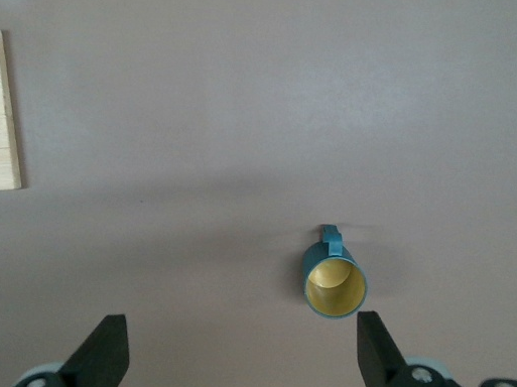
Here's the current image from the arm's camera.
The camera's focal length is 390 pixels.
Is 1000 mm more than the distance from the fingertips to the dark teal handled cup seen at x=334, y=279? Answer in JSON.
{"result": true}

